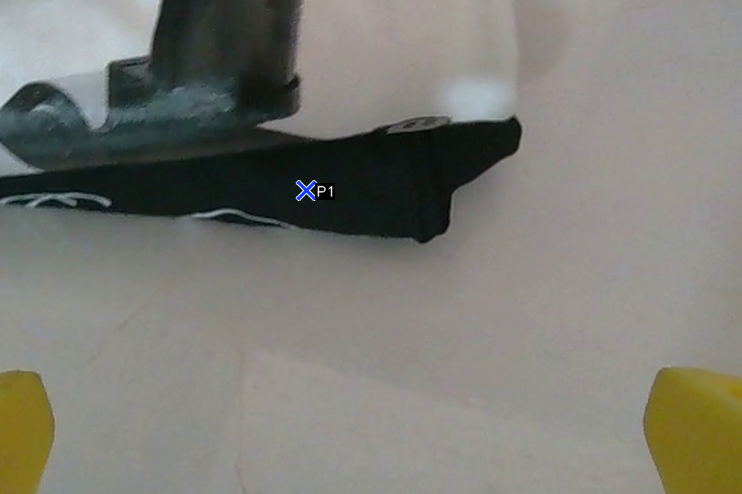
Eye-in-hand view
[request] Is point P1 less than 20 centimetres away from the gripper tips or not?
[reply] Yes
